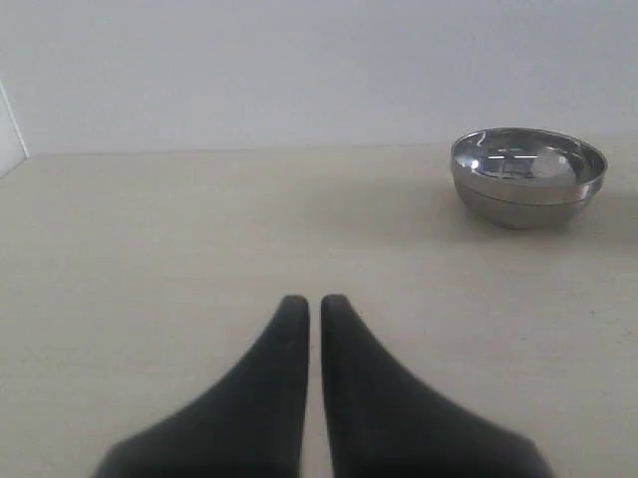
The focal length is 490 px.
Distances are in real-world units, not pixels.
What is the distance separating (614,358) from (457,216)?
0.676 feet

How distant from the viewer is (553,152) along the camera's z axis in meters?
0.506

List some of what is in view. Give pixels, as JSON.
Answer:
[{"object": "steel bowl", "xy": [527, 176]}]

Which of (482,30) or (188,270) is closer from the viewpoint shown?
(188,270)

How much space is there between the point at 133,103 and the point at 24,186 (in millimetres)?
167

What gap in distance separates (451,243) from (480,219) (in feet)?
0.192

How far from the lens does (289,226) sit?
0.512m

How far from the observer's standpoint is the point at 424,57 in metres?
0.611

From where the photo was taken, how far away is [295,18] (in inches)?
23.12

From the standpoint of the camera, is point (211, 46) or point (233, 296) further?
point (211, 46)

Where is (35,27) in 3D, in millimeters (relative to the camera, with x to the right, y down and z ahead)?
(-341, -230, 601)

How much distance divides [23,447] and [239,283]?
19.1cm

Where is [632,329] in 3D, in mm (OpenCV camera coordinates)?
(242, 86, 380)

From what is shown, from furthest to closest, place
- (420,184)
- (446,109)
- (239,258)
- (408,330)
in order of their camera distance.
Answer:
(446,109) → (420,184) → (239,258) → (408,330)

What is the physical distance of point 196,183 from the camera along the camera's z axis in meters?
0.599

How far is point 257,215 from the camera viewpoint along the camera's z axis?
532mm

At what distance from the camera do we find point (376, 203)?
0.548 metres

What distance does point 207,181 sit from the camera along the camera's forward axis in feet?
1.979
